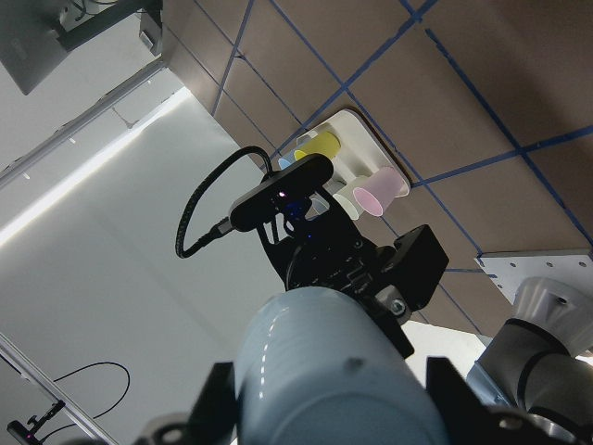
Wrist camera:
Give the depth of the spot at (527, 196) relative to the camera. Roughly 66.5 centimetres.
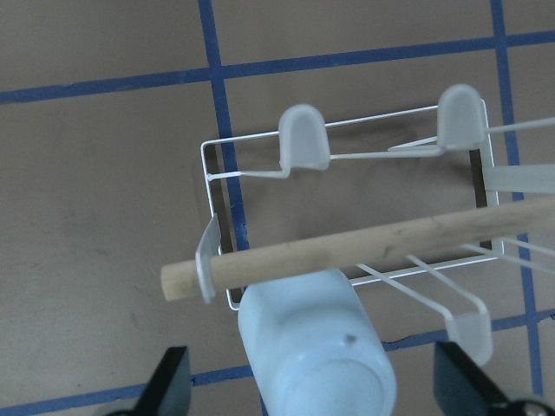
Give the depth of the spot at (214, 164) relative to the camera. Roughly 31.6 centimetres.
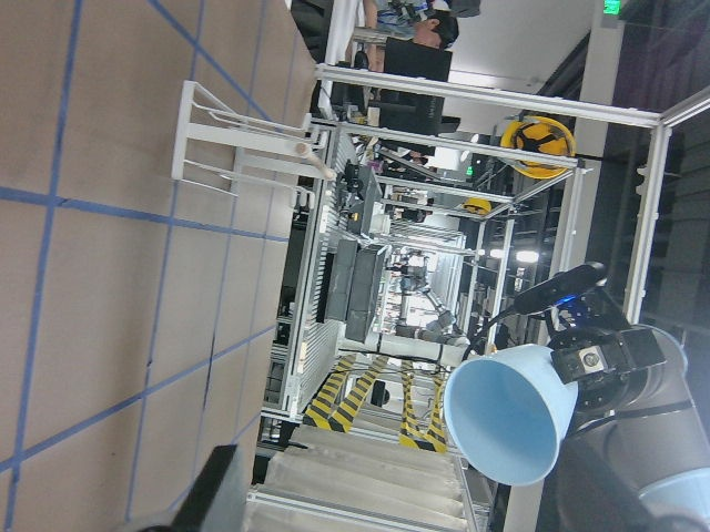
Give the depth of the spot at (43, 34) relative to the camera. Roughly 31.9 centimetres.
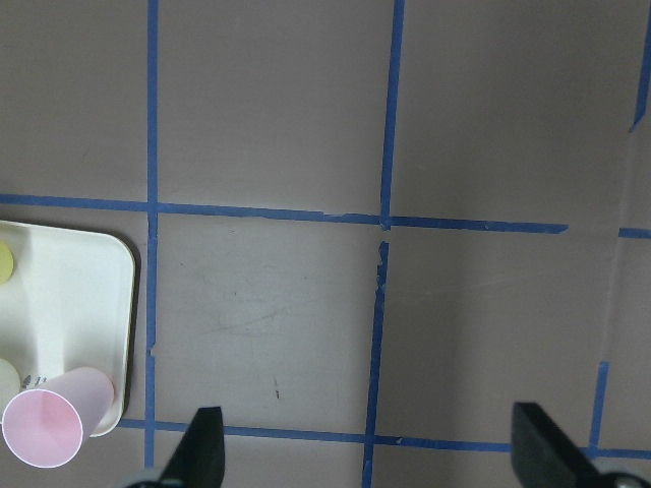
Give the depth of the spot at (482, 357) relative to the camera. Roughly 50.1 centimetres.
